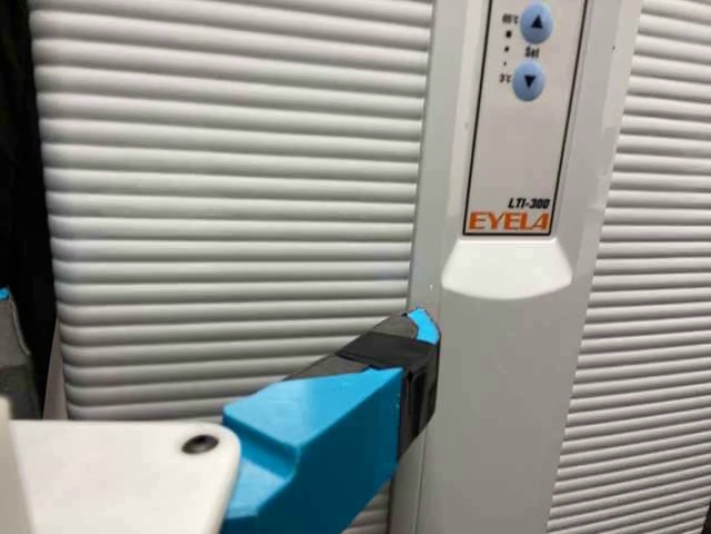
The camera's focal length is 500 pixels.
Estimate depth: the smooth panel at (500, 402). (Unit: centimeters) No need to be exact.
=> 21
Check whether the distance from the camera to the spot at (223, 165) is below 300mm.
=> Yes
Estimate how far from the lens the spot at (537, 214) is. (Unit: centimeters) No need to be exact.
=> 20
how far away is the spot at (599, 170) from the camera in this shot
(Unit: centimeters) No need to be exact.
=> 20
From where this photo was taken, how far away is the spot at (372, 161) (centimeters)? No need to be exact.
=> 18
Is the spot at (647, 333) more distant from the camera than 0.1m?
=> Yes
